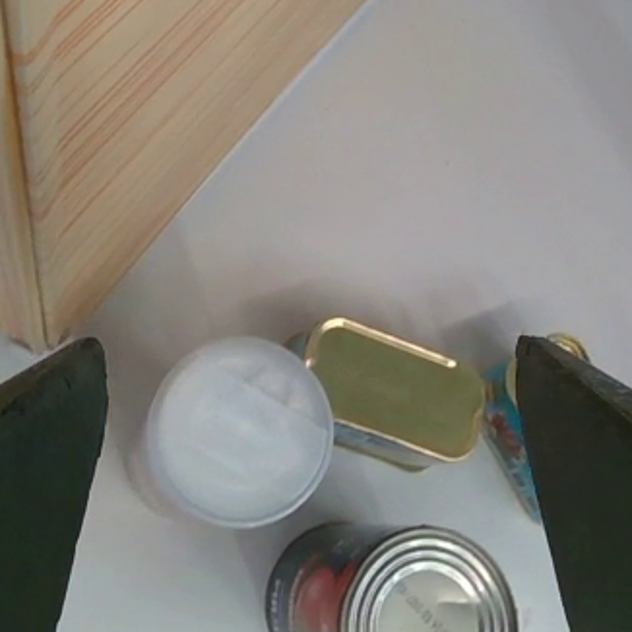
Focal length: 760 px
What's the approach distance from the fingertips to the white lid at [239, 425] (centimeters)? About 4.5 cm along the axis.
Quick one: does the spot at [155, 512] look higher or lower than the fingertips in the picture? The spot at [155, 512] is lower in the picture.
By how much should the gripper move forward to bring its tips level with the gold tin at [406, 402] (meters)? Around 0.101 m to go.
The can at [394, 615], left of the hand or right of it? I'm going with right.
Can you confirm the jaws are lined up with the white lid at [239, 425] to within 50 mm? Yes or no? no
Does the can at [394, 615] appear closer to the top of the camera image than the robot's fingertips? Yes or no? No.
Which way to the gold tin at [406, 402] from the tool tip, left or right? For the gold tin at [406, 402], it's right.
